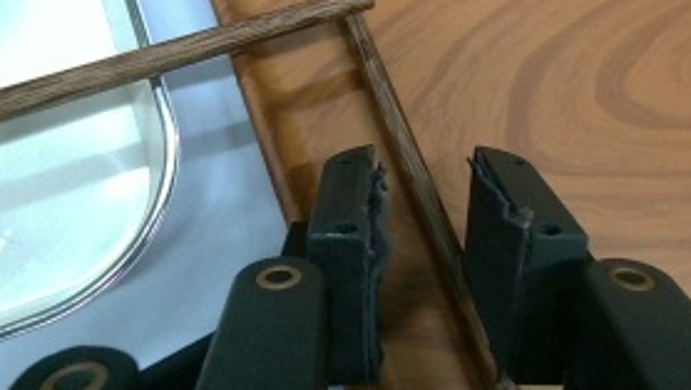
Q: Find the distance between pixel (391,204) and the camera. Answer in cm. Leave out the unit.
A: 11.5
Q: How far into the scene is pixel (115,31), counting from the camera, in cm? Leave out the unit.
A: 12.4
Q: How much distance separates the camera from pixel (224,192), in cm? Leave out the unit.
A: 11.7
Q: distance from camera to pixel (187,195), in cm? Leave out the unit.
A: 11.6
